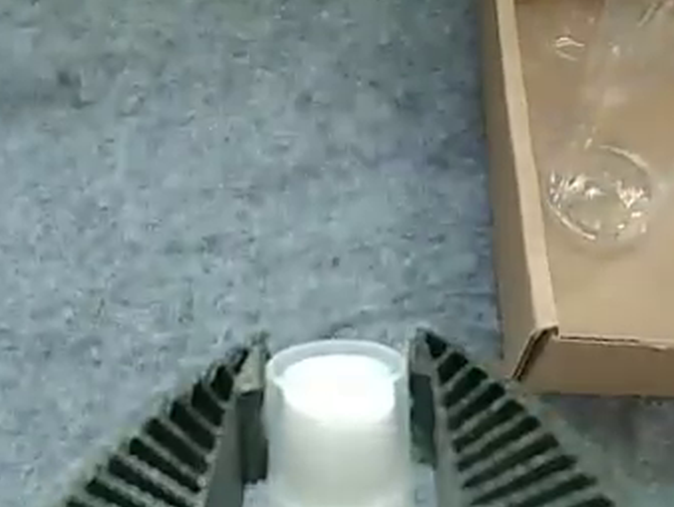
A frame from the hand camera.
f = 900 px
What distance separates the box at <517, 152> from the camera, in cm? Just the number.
23.2

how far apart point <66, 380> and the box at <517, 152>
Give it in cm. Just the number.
13.5

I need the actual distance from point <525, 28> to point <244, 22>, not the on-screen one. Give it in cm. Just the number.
9.6

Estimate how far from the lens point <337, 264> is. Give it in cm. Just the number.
26.3

